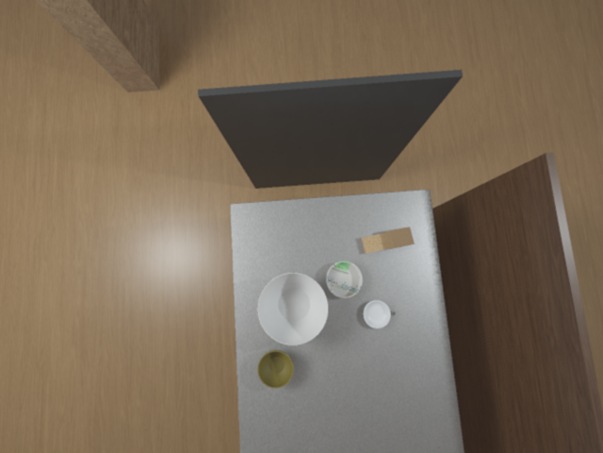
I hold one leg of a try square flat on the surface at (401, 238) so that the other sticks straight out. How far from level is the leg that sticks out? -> 68°
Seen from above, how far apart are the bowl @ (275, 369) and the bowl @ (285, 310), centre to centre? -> 19.3 cm
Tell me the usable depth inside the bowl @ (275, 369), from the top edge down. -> 4.5 cm
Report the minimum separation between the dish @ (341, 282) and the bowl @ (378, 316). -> 5.0 cm
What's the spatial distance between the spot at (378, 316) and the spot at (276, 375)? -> 36.8 cm
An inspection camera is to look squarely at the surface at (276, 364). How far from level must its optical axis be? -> 90°
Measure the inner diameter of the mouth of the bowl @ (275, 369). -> 10.2 cm
